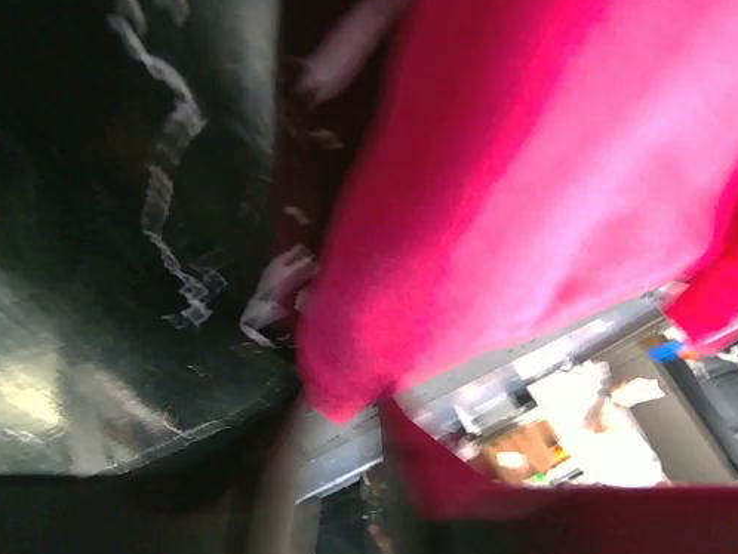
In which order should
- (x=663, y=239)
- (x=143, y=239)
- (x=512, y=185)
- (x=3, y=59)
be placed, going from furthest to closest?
(x=663, y=239) → (x=512, y=185) → (x=143, y=239) → (x=3, y=59)

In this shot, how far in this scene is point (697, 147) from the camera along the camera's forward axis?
0.349 feet

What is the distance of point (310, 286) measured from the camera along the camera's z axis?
0.322ft

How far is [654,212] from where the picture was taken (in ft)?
0.40

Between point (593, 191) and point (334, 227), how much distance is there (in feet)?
0.15

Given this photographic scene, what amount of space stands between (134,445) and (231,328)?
2.31 inches

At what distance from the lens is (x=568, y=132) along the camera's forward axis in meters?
0.08

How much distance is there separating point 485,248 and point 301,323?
0.127ft

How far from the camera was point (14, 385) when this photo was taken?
3.09 inches

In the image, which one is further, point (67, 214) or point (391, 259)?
point (391, 259)

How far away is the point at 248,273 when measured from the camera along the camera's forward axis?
0.276 feet

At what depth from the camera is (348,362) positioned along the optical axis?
0.11 meters

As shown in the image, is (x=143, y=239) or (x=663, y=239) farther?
(x=663, y=239)

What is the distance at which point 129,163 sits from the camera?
0.05 metres

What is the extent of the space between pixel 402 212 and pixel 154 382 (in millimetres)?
59

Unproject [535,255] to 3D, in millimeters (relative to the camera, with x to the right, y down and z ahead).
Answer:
(30, -4, 106)

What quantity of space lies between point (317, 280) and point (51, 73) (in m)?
0.06

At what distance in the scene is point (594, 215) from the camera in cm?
10.8

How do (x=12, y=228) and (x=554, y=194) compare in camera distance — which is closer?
(x=12, y=228)

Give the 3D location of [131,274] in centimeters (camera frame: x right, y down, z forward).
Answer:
(-2.9, 0.0, 6.8)

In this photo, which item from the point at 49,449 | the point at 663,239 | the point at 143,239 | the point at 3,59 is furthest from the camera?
the point at 663,239

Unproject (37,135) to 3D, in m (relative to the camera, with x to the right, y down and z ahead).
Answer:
(-0.026, -0.011, 0.044)
